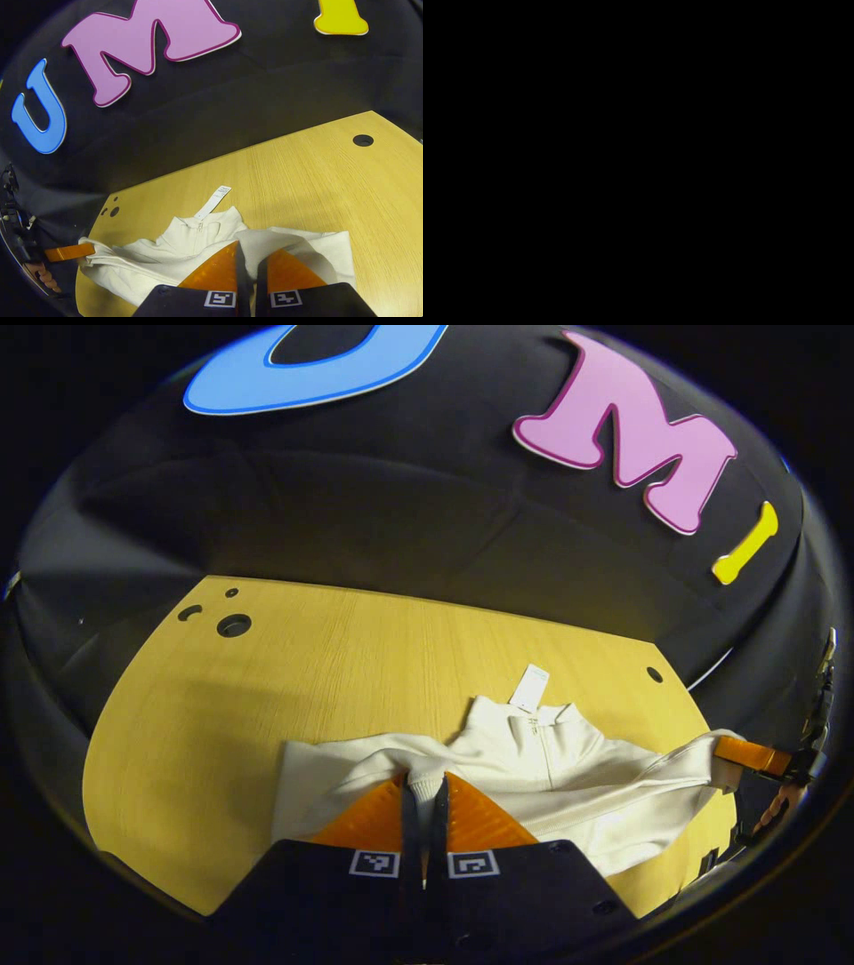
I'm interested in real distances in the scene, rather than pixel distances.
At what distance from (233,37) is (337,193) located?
1.303 ft

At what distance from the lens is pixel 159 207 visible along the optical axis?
50.8 centimetres

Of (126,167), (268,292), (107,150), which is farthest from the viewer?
(126,167)

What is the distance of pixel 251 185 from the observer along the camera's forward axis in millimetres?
412

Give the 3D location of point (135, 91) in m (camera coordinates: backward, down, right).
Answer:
(-0.358, -0.168, -0.175)

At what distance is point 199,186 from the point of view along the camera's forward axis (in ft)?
1.64

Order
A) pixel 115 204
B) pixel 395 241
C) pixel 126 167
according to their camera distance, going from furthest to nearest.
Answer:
pixel 115 204 > pixel 126 167 > pixel 395 241

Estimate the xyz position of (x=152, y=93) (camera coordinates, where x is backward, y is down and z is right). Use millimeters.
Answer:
(-368, -161, -136)

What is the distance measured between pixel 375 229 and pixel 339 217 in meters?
0.07

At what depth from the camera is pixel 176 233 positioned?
1.217 feet

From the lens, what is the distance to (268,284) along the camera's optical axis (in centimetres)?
7.1

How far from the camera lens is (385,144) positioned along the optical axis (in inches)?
11.57

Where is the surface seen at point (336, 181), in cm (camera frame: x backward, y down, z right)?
(-29.9, 5.3, 24.6)

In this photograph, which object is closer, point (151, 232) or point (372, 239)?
point (372, 239)

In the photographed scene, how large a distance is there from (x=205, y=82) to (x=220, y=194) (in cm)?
29.2

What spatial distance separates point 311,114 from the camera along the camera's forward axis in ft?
1.44

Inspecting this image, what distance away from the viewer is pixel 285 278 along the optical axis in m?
0.07

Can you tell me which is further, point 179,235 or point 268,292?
point 179,235

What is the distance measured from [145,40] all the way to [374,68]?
1.891ft

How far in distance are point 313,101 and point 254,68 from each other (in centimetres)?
19.8

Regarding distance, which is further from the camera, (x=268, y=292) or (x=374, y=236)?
(x=374, y=236)

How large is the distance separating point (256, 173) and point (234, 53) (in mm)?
319

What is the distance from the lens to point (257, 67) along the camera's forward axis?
1.095ft
